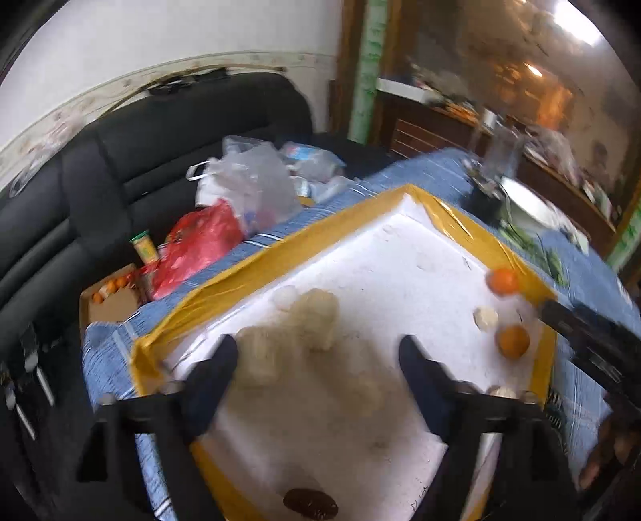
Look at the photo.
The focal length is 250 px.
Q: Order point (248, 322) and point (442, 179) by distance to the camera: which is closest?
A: point (248, 322)
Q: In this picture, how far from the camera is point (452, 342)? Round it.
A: roughly 0.18 m
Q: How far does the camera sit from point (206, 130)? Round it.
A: roughly 0.67 m
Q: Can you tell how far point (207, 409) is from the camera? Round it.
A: roughly 0.07 m
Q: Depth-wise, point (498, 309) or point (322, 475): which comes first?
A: point (322, 475)
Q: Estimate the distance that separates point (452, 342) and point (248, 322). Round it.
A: roughly 0.16 m
